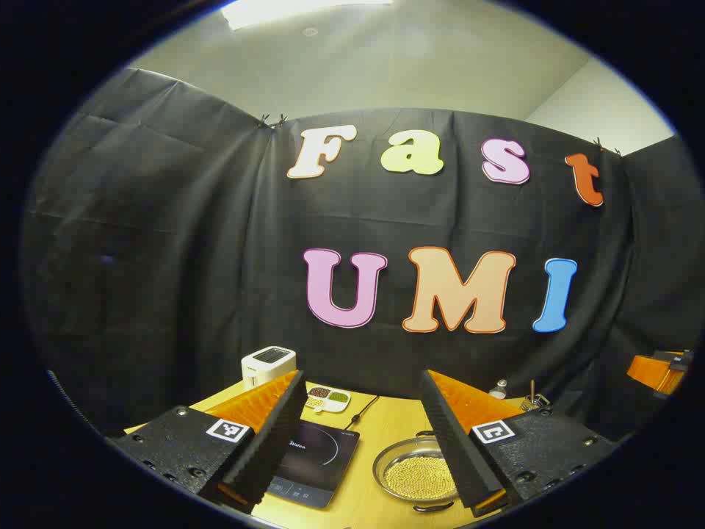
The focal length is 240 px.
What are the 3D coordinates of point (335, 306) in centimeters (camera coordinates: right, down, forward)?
(-5.8, 15.9, 76.6)

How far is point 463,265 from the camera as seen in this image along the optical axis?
655mm

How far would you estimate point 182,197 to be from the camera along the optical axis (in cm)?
65.8

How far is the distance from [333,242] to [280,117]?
847 millimetres

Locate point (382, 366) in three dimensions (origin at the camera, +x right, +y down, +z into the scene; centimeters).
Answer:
(9.9, 38.9, 71.6)

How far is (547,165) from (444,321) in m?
0.759

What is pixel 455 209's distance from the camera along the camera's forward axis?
26.17 inches

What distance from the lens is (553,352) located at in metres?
0.552

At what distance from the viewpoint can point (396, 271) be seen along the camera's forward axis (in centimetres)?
71.1

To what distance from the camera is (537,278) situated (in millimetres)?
589

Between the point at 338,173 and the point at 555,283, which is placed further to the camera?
the point at 338,173

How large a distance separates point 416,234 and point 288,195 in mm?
511

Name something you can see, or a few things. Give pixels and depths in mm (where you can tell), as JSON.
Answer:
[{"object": "wooden table", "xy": [380, 426], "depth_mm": 532}, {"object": "induction cooktop", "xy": [313, 459]}]

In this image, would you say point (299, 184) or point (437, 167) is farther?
point (299, 184)

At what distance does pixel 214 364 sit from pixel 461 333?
3.157ft

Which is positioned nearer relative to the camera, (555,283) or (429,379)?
(429,379)

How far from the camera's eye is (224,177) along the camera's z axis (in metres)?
0.806

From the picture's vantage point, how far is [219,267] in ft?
2.732
